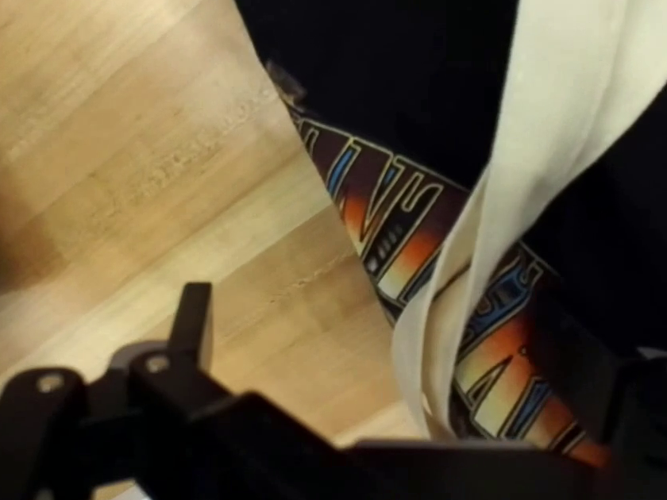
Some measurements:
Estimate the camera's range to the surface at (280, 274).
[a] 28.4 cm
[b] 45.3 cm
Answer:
[a] 28.4 cm
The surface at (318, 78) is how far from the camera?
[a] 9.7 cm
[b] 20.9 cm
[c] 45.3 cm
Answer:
[b] 20.9 cm
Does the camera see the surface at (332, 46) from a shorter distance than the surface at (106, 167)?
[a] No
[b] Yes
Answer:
[b] Yes
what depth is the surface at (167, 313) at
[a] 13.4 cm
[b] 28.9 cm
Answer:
[b] 28.9 cm
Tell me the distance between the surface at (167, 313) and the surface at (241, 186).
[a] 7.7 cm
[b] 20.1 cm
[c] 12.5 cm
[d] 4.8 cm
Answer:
[a] 7.7 cm
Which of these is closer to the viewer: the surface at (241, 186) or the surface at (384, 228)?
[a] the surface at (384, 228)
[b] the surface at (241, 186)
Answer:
[a] the surface at (384, 228)
